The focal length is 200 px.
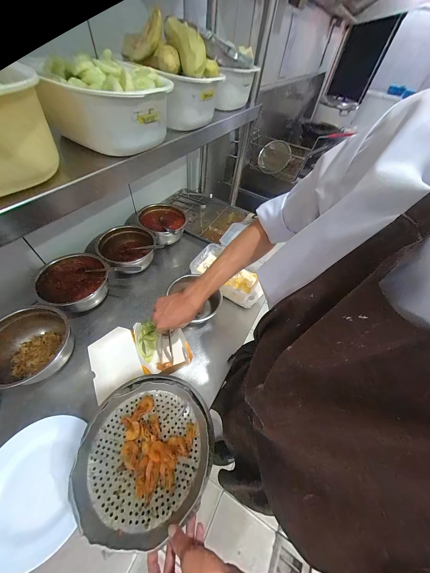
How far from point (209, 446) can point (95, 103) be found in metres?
0.611

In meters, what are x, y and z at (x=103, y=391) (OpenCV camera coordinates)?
(-0.270, 0.256, 0.480)

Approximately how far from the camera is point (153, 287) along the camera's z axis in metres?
0.713

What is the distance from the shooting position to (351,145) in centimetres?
22.2

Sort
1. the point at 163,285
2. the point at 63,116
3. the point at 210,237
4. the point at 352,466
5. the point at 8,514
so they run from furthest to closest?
the point at 210,237, the point at 163,285, the point at 8,514, the point at 63,116, the point at 352,466

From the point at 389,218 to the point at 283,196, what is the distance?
0.255 meters

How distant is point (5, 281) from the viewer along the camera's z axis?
557 mm

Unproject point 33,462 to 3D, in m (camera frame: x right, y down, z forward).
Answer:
(-0.373, 0.363, 0.406)

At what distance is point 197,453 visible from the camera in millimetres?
411

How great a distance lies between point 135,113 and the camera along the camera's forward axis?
31.5 cm

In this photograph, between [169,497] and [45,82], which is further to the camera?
[169,497]

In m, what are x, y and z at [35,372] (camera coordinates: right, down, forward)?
(-0.437, 0.209, 0.480)

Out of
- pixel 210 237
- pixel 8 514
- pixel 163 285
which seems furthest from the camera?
pixel 210 237

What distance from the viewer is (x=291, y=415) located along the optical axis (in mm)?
211

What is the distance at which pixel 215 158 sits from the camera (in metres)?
1.053

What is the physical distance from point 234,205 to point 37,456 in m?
1.128

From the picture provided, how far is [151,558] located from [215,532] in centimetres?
98.3

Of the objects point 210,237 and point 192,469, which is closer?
point 192,469

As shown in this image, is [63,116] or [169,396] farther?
[169,396]

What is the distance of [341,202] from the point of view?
0.192 m

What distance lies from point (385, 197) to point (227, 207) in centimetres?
94.6

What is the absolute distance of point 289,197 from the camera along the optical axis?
375 mm

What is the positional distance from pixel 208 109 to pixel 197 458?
0.779 meters
